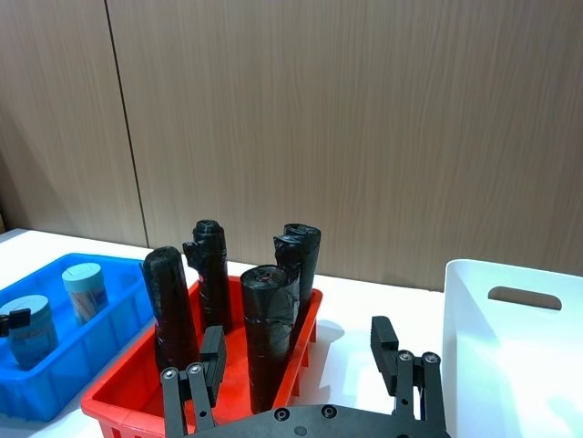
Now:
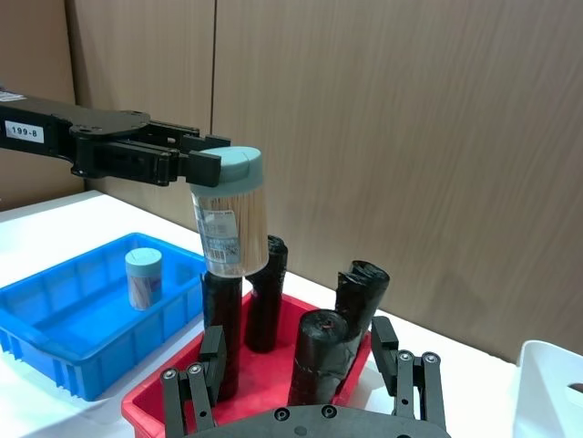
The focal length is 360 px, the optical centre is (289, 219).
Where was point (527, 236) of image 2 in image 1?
[435, 176]
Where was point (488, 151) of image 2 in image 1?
[387, 108]
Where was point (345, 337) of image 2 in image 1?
[284, 282]
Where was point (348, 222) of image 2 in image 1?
[280, 199]
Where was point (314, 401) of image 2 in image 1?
[271, 353]
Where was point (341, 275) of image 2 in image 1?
[276, 239]
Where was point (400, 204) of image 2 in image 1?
[323, 172]
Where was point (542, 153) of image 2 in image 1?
[429, 100]
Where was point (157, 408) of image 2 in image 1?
[121, 403]
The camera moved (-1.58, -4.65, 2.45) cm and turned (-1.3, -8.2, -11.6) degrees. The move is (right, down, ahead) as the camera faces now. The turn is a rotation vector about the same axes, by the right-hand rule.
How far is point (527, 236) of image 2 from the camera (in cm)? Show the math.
In image 1: (435, 176)
Lens distortion: small
Without the rotation = (435, 176) rotated by (1.3, 8.2, 11.6) degrees = (506, 202)
Parallax in y = 202 − 236 = -34 px
Pixels from centre = 202 − 219 = -17 px
Depth = (focal length × move down − pixels from centre × move ahead) ÷ parallax = (360 × (-4.65) − (-17) × 2.45) ÷ (-34) = (-1674 − (-41.65)) ÷ (-34) = -1632.35 ÷ (-34) = 48.0 cm
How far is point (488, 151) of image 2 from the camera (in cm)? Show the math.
In image 1: (387, 108)
Lens distortion: small
Without the rotation = (387, 108) rotated by (1.3, 8.2, 11.6) degrees = (469, 121)
Parallax in y = 121 − 151 = -30 px
Pixels from centre = 121 − 219 = -98 px
Depth = (focal length × move down − pixels from centre × move ahead) ÷ parallax = (360 × (-4.65) − (-98) × 2.45) ÷ (-30) = (-1674 − (-240.1)) ÷ (-30) = -1433.9 ÷ (-30) = 47.8 cm
